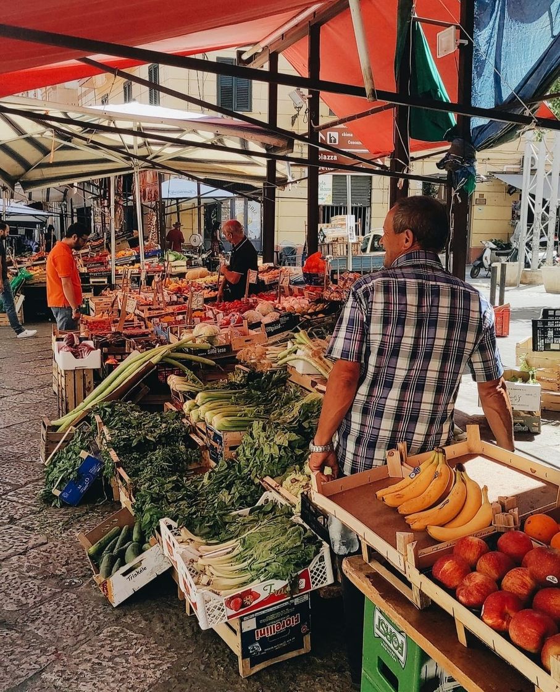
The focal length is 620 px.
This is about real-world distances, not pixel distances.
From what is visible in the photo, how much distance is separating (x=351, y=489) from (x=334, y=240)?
1355 centimetres

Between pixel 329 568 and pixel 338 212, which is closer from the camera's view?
pixel 329 568

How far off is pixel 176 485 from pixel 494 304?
10.3 m

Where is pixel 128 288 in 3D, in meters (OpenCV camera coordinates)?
(-2.20, -0.83, 8.97)

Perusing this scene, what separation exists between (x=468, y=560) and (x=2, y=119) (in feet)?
25.2

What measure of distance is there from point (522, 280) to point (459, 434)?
54.8 ft

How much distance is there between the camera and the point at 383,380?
255 cm

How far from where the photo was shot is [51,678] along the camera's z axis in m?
2.87

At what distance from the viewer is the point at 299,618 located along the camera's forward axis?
2.95 m

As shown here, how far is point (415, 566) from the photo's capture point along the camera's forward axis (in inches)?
76.5

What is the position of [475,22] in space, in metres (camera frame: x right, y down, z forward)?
(1.99, -3.29, 6.31)

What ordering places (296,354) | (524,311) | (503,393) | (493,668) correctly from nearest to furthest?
(493,668)
(503,393)
(296,354)
(524,311)

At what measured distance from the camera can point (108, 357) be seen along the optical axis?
21.9 ft

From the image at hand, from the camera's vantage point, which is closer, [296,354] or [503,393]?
[503,393]

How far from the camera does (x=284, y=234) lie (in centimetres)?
2473

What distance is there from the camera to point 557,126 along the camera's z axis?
4.51m

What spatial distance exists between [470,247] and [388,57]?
19199 mm

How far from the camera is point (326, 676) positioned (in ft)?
9.45

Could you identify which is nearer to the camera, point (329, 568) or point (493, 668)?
point (493, 668)

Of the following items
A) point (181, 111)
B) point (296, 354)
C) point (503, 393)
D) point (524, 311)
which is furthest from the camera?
point (524, 311)

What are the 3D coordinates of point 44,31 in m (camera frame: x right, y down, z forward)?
(-1.04, -1.38, 2.73)

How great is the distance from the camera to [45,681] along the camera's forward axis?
2.84m

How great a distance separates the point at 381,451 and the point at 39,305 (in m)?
12.8
